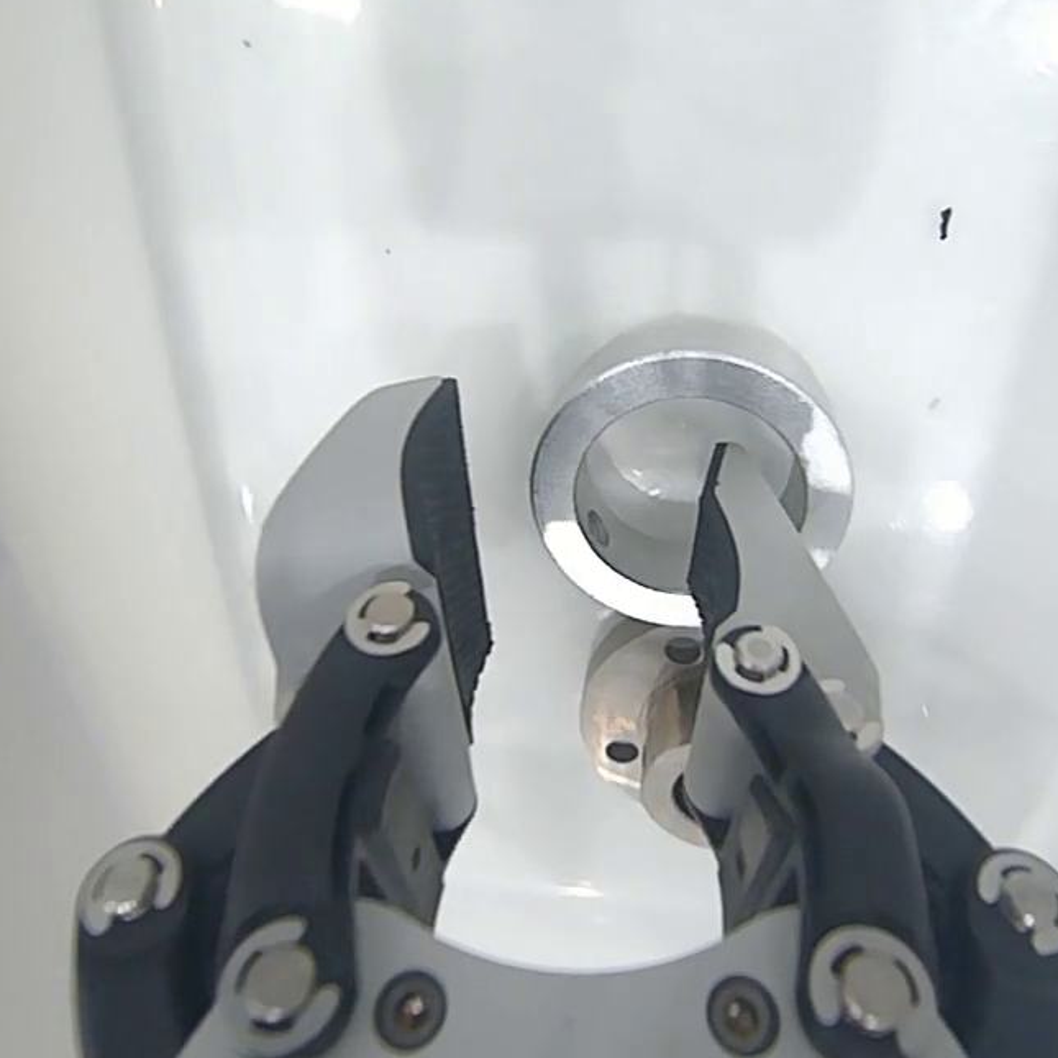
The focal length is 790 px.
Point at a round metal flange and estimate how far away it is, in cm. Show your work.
Position in the image: (643, 415)
Endpoints: (544, 540), (821, 397)
Apparent size = sqrt((821 - 544)^2 + (540 - 397)^2) = 312 px
Actual size: about 4.9 cm
Depth = focal length * actual size / apparent size = 790 * 4.9 / 312 = 12.4 cm
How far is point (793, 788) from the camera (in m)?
0.08
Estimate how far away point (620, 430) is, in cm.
13.1
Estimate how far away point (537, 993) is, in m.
0.06
